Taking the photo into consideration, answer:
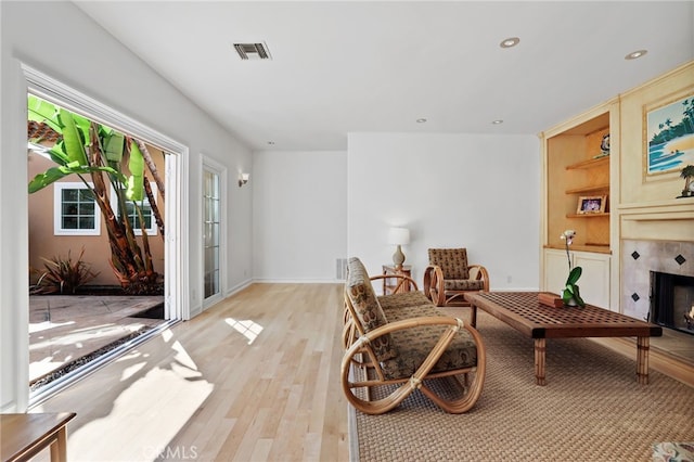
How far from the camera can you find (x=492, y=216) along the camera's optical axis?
5.54m

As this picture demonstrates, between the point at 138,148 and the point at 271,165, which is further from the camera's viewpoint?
the point at 271,165

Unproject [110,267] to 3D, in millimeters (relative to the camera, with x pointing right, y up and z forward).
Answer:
(-4504, -691, 6203)

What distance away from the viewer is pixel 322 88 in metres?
3.65

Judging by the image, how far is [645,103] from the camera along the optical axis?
3533 millimetres

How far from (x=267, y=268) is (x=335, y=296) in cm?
206

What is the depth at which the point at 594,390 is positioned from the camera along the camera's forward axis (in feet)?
7.47

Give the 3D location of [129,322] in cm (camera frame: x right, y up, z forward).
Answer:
(-257, -108, 386)

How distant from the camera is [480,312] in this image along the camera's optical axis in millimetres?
4383

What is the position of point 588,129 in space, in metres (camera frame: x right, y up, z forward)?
(3.63, 1.52, 4.91)

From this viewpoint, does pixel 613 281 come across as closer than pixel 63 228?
Yes

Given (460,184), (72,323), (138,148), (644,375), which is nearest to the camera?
(644,375)

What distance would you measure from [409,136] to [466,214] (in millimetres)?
1643

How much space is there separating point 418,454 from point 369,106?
378 cm

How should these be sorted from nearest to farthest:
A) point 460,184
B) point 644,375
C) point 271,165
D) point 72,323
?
1. point 644,375
2. point 72,323
3. point 460,184
4. point 271,165

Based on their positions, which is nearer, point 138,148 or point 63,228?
point 138,148

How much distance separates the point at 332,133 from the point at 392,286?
273 cm

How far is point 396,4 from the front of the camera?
7.48 feet

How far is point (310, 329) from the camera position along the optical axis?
12.0ft

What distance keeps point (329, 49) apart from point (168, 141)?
2.04 m

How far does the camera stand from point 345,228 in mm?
6738

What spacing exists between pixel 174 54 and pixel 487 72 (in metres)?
2.98

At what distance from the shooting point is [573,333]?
234cm
